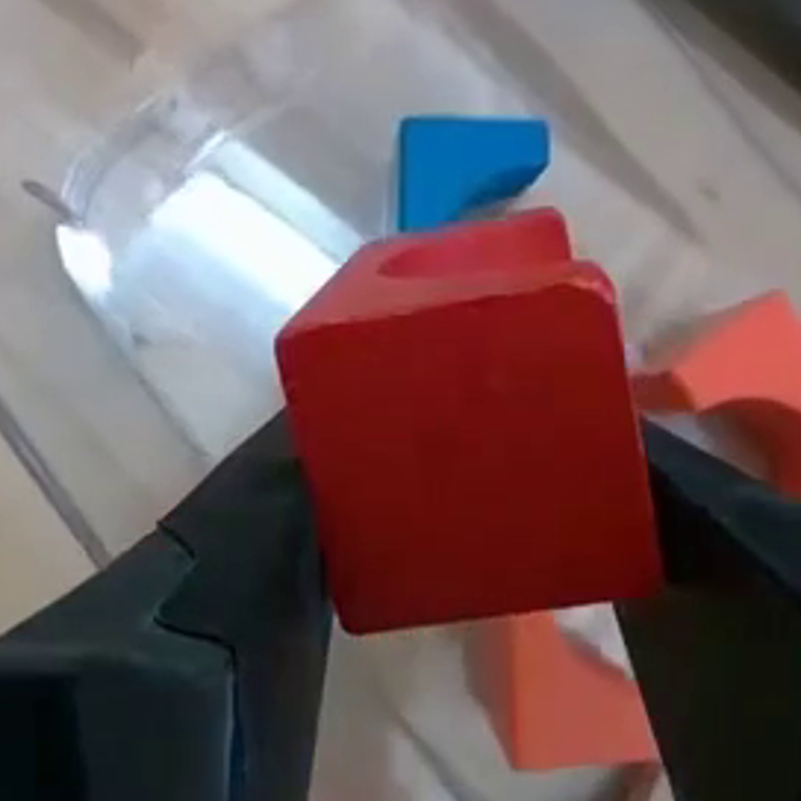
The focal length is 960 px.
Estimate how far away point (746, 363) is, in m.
0.188
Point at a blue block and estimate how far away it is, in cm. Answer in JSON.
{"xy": [472, 163], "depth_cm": 19.1}
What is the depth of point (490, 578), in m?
0.085
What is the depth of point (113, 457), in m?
0.209
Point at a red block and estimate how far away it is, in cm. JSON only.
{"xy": [472, 443], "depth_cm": 8.3}
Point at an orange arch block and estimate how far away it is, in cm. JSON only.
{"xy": [784, 434], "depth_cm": 19.6}
